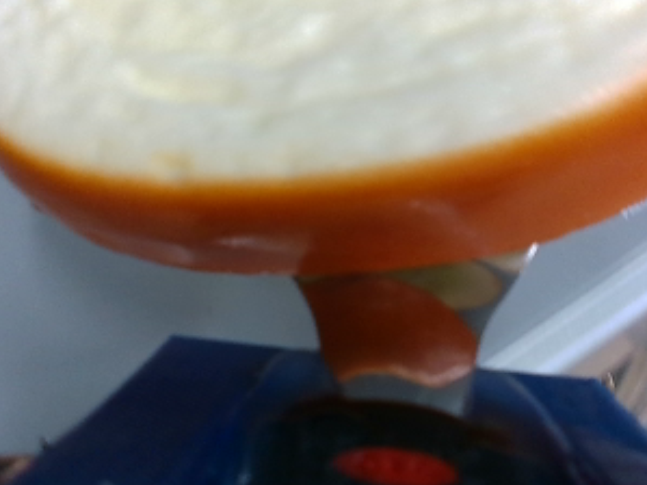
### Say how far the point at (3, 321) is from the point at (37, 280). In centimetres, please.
Approximately 1 cm.

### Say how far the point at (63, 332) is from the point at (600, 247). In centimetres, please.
Approximately 12 cm.

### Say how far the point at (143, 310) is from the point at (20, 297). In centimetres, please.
Approximately 3 cm.

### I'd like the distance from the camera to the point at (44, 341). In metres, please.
It's roughly 0.14 m from the lens.

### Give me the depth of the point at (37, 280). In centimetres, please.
Estimated at 14 cm.

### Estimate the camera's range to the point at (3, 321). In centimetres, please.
It's about 14 cm away.

